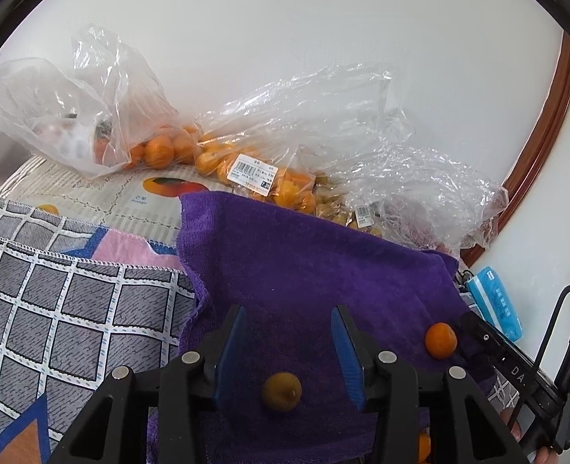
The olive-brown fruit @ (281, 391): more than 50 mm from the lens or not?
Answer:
yes
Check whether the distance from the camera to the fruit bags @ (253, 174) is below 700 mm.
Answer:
yes
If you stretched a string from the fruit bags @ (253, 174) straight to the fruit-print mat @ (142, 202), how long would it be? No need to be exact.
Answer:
~132 mm
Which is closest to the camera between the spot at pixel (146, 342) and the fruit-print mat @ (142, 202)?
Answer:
the spot at pixel (146, 342)
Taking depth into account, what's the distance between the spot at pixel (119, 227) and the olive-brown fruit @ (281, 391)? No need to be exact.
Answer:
~179 mm
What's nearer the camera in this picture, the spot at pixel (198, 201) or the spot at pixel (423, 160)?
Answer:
the spot at pixel (198, 201)
